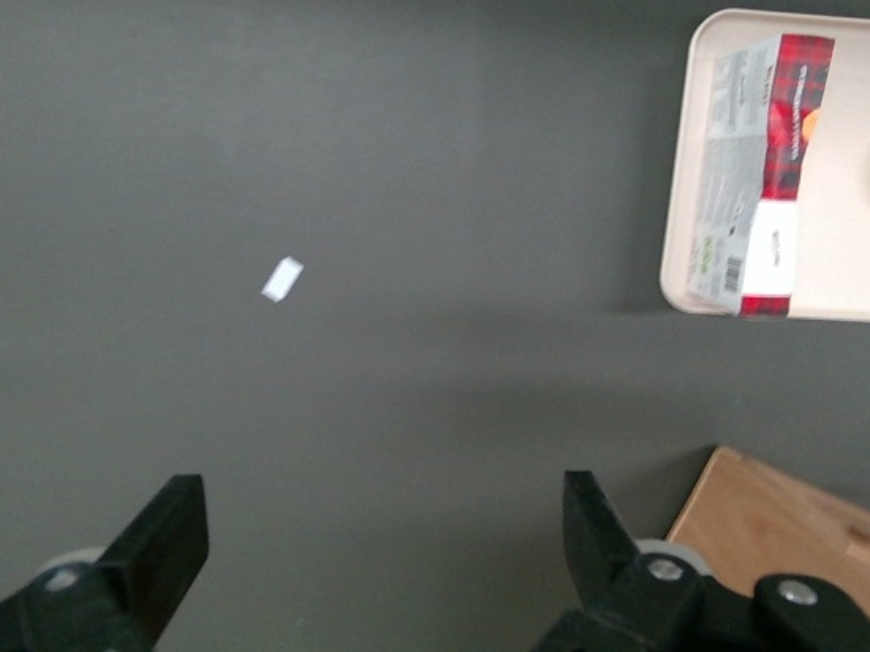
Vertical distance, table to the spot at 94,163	0.0 in
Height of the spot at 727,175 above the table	1.6 in
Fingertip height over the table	15.6 in
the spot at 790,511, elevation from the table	4.8 in
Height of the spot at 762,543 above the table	4.5 in
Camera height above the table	21.6 in
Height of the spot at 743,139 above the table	2.4 in
